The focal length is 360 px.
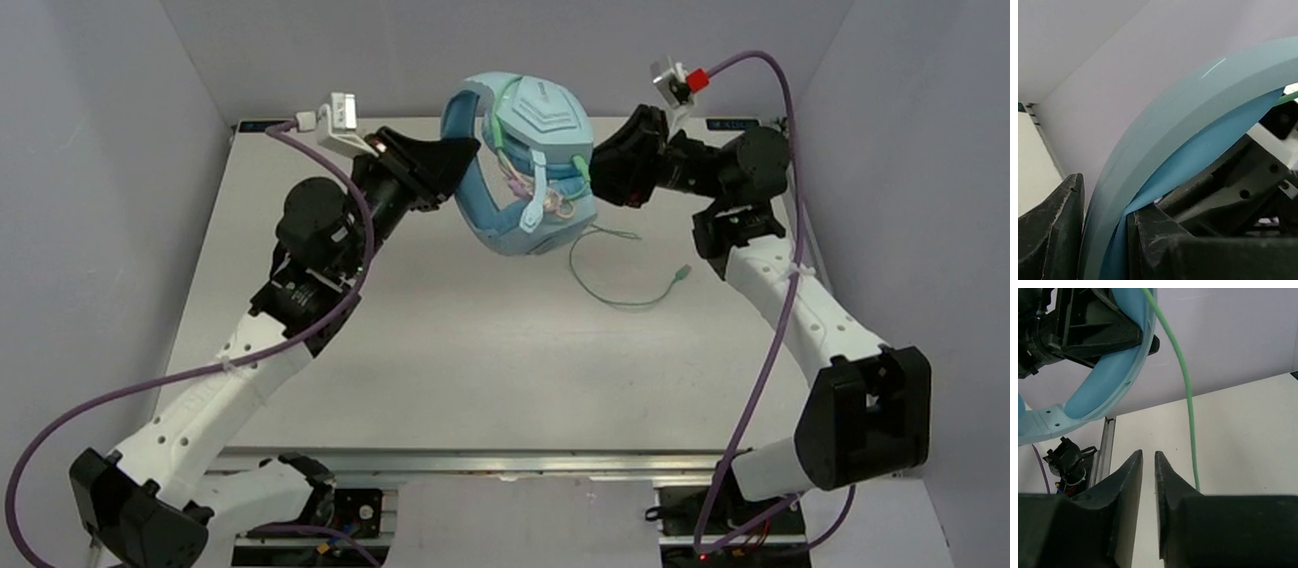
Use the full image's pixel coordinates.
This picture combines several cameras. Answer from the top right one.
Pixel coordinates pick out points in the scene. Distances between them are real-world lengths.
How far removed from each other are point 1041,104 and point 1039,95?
3.7cm

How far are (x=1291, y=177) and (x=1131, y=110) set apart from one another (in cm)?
54.1

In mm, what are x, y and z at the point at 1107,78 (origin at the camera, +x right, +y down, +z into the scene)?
(-127, -154, 897)

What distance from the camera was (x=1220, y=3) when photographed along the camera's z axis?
31.42 inches

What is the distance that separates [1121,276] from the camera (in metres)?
0.115

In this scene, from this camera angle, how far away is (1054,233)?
8.5 cm

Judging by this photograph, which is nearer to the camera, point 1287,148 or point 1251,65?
point 1251,65

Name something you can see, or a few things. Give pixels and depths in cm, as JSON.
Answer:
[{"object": "headband", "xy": [1244, 67], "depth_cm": 10.7}]

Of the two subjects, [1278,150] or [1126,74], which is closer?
[1278,150]

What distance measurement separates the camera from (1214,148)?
115 millimetres

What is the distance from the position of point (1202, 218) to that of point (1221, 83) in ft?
0.611

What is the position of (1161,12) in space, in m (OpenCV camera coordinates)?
(0.007, -0.296, 0.850)

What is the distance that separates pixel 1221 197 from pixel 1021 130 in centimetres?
66.8

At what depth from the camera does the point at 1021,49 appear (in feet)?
2.476

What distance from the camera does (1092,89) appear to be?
0.910m

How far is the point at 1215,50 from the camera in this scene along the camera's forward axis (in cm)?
80.1

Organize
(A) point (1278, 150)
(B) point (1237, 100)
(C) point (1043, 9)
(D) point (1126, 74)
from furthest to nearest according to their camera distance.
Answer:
(D) point (1126, 74) > (C) point (1043, 9) > (A) point (1278, 150) > (B) point (1237, 100)

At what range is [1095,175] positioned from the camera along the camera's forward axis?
897 millimetres
